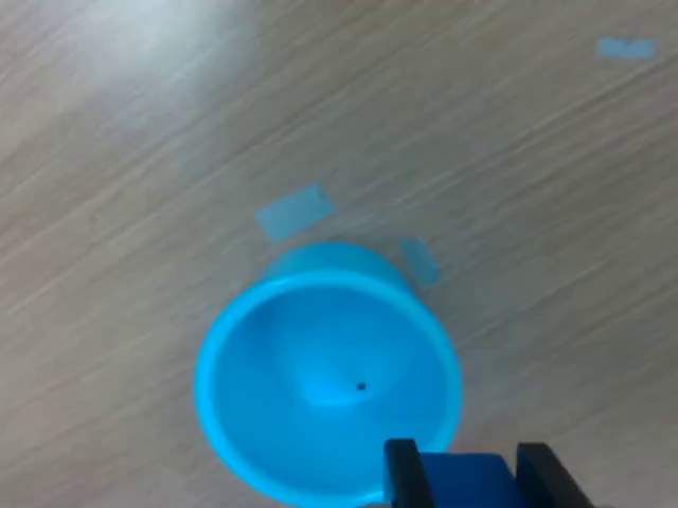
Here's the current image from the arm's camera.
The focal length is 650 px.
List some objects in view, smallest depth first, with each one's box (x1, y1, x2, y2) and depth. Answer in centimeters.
- blue tape piece: [597, 37, 656, 59]; 27.5 cm
- blue tape piece: [256, 184, 335, 241]; 29.8 cm
- blue tape piece: [399, 239, 441, 286]; 30.4 cm
- blue plastic cup: [195, 243, 462, 508]; 31.4 cm

